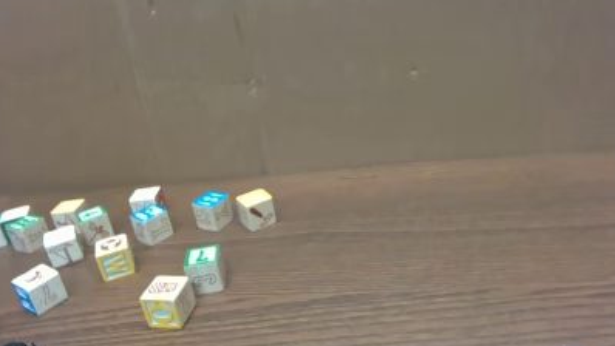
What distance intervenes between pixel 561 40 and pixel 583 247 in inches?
9.71

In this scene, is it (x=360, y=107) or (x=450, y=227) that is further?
(x=360, y=107)

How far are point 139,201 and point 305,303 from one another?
0.842ft

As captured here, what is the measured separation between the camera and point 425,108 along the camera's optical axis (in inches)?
23.48

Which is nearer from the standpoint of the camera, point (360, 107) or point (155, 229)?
point (155, 229)

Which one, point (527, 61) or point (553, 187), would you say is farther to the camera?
point (527, 61)

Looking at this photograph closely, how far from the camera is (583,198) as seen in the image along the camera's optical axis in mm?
492

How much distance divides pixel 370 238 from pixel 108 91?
39.3 cm

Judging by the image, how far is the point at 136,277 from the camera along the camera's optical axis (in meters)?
0.476

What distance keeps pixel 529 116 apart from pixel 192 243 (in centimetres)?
40.7

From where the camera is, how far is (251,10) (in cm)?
57.6

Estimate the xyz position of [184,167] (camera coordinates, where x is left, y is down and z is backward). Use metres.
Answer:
(0.165, -0.007, -0.674)

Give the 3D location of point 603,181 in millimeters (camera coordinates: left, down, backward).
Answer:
(-304, 9, -515)

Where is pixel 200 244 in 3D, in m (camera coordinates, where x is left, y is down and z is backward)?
(0.111, 0.074, -0.516)

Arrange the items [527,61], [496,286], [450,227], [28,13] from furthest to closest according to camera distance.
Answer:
[28,13], [527,61], [450,227], [496,286]

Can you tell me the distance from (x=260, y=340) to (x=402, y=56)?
359 mm

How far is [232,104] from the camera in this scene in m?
0.627

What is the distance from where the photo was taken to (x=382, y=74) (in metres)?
0.588

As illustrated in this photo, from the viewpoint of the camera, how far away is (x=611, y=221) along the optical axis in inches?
17.56

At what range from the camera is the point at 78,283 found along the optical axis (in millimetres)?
480

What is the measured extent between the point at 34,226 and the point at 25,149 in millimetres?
206

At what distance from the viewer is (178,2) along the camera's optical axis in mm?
583

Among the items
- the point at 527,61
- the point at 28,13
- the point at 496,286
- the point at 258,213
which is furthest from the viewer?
the point at 28,13
